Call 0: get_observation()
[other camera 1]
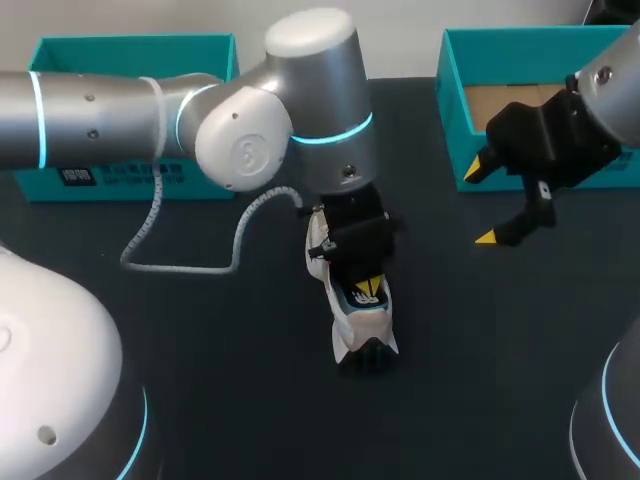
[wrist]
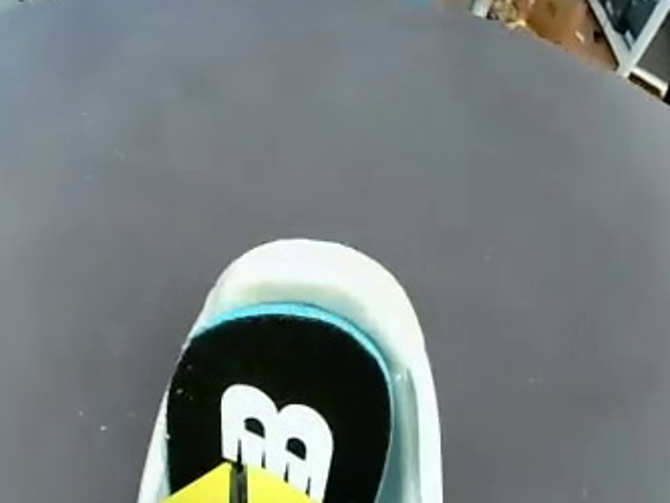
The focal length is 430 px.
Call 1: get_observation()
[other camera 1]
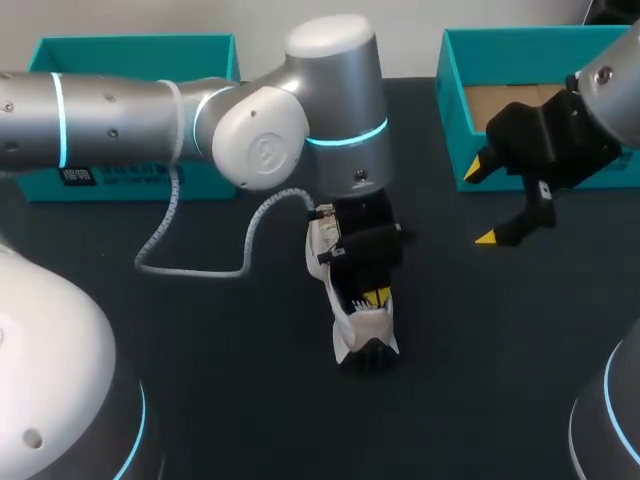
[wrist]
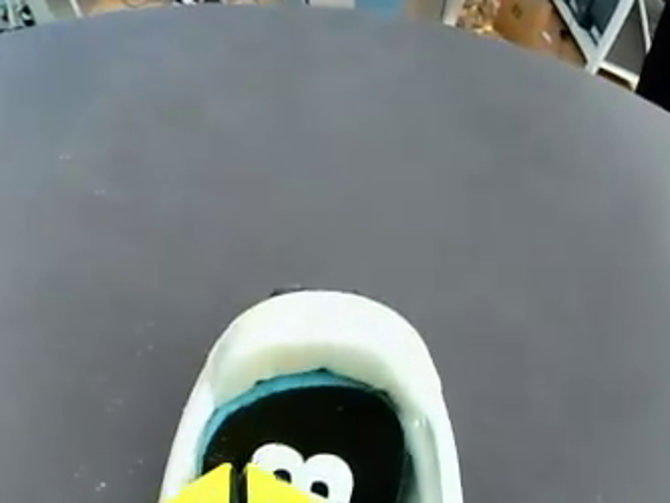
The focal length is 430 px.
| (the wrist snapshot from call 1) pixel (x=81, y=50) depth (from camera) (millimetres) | 301 |
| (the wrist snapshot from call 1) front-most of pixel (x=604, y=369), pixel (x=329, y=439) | pixel (x=329, y=439) |
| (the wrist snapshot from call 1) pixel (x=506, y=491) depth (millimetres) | 176 |
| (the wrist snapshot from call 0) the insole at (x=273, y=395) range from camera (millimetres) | 95 |
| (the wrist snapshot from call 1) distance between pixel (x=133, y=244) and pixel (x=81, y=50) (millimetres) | 225 |
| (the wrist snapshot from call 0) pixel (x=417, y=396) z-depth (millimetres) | 103 |
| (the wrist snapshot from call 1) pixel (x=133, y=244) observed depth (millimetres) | 218 |
